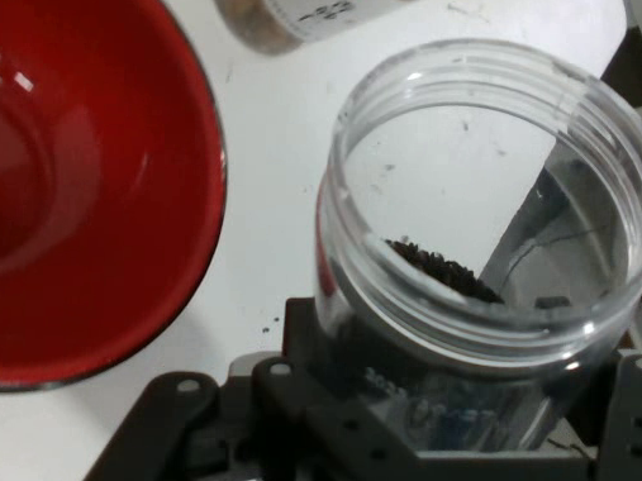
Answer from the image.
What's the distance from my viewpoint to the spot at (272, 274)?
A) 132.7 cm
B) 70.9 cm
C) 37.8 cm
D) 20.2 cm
C)
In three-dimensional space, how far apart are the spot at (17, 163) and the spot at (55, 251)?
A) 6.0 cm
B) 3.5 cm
B)
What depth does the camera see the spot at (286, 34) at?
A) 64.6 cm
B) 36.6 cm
B)
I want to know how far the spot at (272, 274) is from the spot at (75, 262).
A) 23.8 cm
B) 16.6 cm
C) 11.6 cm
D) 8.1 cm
C)
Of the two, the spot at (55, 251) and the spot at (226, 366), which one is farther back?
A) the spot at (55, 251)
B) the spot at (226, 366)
B)
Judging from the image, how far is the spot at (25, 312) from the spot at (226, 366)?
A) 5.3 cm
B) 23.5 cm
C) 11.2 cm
C)
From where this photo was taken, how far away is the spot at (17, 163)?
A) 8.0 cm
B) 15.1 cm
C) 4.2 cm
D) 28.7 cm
D)
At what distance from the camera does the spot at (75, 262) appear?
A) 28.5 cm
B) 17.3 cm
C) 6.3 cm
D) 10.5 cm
A)
